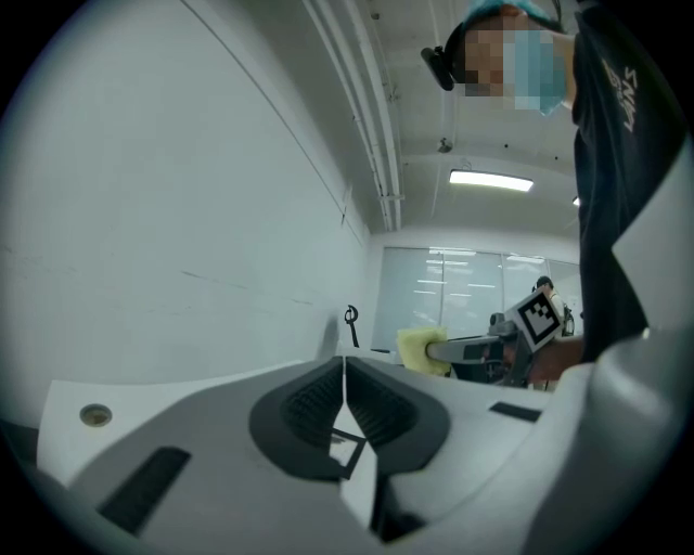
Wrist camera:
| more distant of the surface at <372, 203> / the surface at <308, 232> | surface at <372, 203> |
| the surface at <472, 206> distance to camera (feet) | 8.3 |
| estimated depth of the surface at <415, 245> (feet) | 8.8 |
